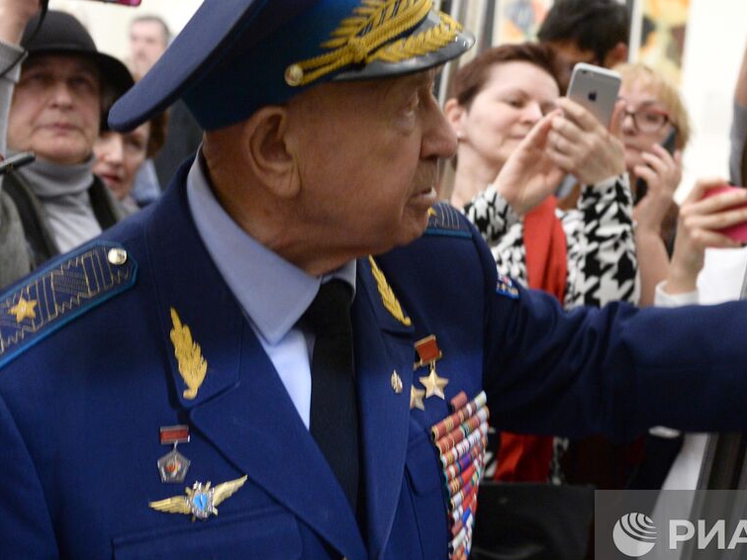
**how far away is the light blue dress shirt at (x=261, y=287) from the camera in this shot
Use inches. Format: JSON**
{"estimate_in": 67.7}

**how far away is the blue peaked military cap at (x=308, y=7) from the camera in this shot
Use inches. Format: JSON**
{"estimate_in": 63.6}

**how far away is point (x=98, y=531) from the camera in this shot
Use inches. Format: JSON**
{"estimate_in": 62.1}

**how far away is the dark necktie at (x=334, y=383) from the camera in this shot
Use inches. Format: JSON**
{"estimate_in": 68.5}

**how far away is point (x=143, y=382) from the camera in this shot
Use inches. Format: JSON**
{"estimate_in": 64.4}

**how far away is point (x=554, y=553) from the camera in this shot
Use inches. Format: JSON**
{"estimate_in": 90.4}

